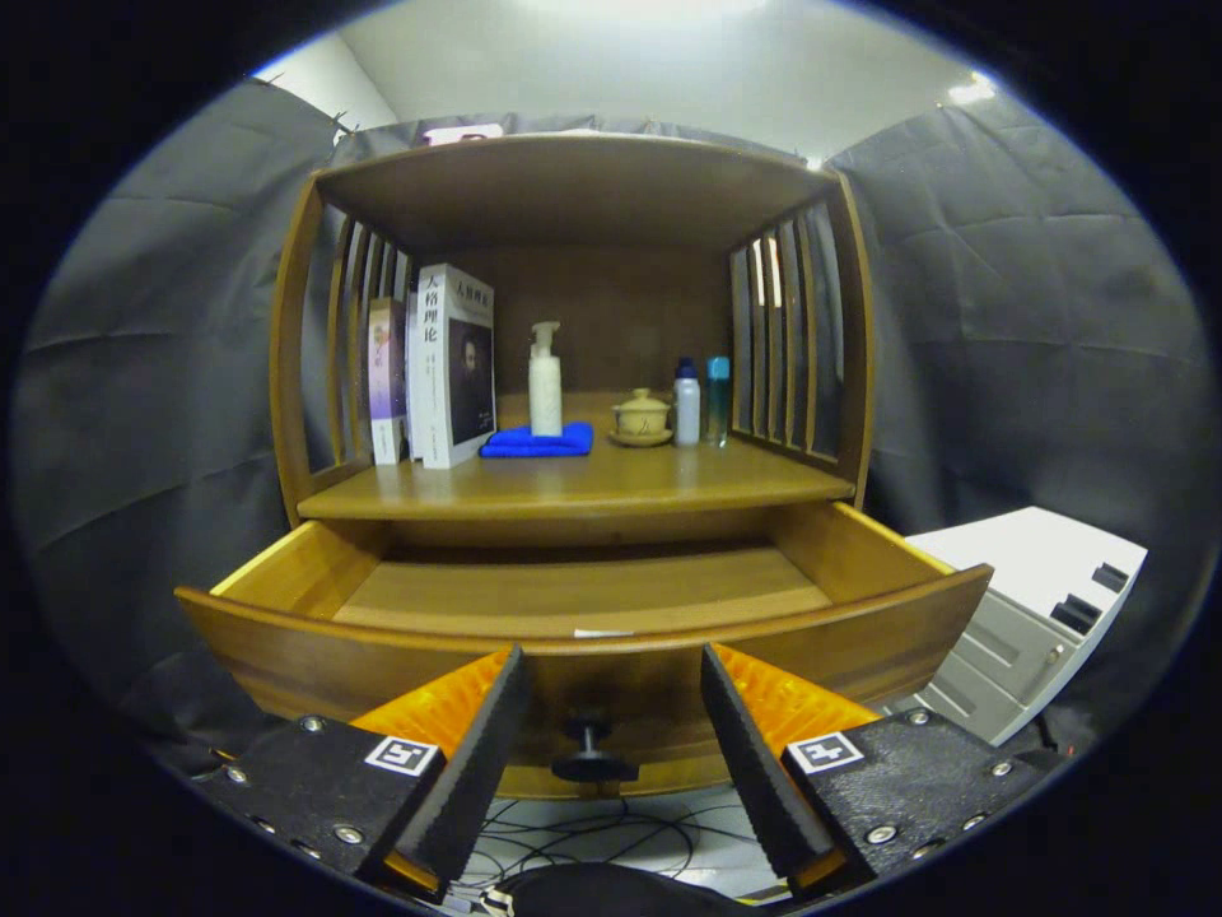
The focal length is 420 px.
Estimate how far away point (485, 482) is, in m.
0.395
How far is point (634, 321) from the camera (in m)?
0.628
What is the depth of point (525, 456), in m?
0.504
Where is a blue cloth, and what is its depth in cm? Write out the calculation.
Pixel: (512, 443)
Edges: (487, 441), (592, 438)
Size in pixels = √((592 - 487)² + (441 - 438)²) = 105 px
True size ≈ 13.2 cm
Depth = focal length · true size / size in pixels = 420 · 13.2 / 105 = 52.8 cm
